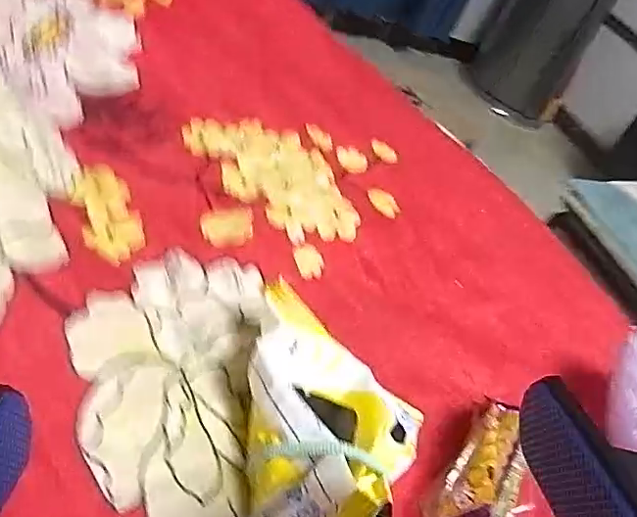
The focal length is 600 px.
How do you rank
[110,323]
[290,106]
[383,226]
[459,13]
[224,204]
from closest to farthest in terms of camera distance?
[110,323]
[224,204]
[383,226]
[290,106]
[459,13]

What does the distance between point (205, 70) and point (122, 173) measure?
0.369ft

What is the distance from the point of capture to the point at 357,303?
0.254 meters

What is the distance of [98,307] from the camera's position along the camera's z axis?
0.182 meters

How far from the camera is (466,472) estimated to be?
7.63 inches

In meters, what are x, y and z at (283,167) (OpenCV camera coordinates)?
(-0.017, -0.044, 0.293)

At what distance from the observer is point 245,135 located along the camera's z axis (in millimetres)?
297

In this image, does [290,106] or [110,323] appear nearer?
[110,323]

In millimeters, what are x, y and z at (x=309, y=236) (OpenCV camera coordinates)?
(-4, -10, 268)

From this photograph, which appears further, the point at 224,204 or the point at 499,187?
the point at 499,187

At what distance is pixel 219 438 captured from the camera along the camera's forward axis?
179mm

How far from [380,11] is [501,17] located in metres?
0.560

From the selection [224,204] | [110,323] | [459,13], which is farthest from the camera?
[459,13]

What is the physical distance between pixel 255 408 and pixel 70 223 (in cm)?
9.3

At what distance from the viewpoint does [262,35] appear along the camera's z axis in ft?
1.282

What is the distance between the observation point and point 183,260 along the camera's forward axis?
222mm

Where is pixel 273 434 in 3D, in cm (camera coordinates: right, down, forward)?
(-1.2, 5.1, 17.1)

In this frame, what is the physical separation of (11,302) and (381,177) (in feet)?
0.705

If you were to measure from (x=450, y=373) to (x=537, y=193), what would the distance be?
187.4cm

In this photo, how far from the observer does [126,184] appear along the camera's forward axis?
23.6cm

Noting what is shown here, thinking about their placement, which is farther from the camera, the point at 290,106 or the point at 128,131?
the point at 290,106

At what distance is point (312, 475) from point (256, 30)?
1.062 ft

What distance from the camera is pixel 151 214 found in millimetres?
231
